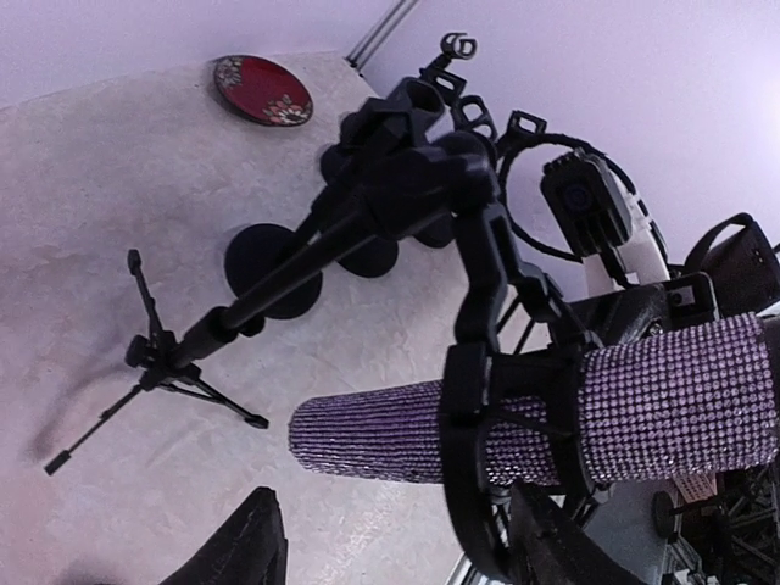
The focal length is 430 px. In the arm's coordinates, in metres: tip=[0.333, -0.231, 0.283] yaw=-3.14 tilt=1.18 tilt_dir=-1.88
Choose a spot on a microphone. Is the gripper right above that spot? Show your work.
Microphone: at (680, 402)
Going straight down, the gripper lands at: (187, 527)
Offset right in the image ≈ 0.048 m
Offset up in the image ≈ 0.015 m
Image right, in the arm's axes = (cos(yaw), sin(yaw)) = (cos(-3.14), sin(-3.14)) = (-1.000, -0.002)
Image up, in the arm's axes = (-sin(yaw), cos(yaw)) = (0.002, -1.000)
Move = offset right · image right + offset up · image up = 0.048 · (-1.000, -0.002) + 0.015 · (0.002, -1.000) = (-0.048, -0.015) m
Goal = tip + move = (0.333, -0.231) + (-0.048, -0.015) = (0.285, -0.246) m
Distance to move = √((-0.048)² + (-0.015)²) = 0.050 m
Lined up (within 0.02 m)? 0.050 ≥ 0.02, so no
